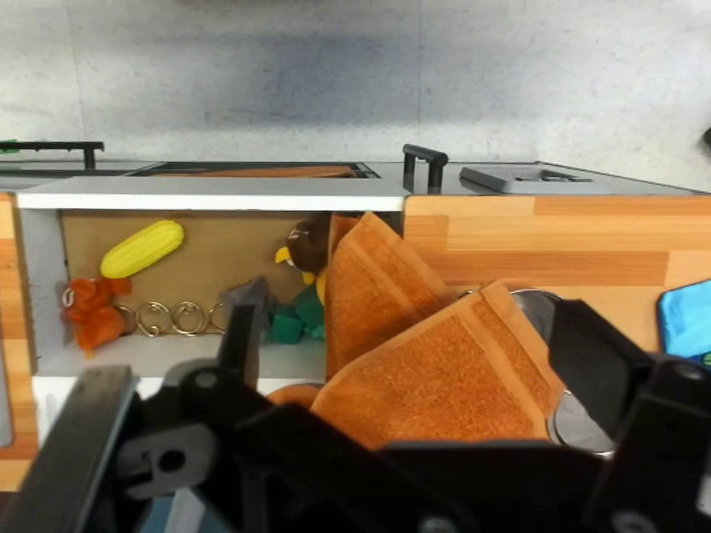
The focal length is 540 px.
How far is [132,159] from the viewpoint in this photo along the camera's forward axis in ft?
3.36

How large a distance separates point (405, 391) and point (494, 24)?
0.79 meters

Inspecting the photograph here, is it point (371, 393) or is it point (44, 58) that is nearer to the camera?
point (371, 393)

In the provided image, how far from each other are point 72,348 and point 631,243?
0.54 m

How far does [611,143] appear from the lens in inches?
40.91

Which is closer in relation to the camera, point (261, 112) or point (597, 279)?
point (597, 279)

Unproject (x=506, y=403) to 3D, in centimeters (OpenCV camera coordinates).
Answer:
(11.2, 10.2, 41.3)

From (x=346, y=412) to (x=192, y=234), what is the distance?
9.87 inches

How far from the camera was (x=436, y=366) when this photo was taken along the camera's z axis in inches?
16.30

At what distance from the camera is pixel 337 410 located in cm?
42.1

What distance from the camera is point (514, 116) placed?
102.0 centimetres

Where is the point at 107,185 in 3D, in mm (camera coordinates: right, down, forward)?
(-238, -78, 510)

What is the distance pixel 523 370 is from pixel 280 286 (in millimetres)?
271

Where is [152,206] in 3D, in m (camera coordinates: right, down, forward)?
(-0.178, -0.052, 0.466)

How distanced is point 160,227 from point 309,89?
1.853 ft

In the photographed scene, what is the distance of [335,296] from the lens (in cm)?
47.0

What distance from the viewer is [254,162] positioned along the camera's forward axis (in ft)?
3.28

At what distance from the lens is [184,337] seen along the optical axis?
582 mm

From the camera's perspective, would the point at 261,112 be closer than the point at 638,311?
No

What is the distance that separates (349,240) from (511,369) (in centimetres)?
16.9

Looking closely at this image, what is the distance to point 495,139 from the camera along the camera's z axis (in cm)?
103.0
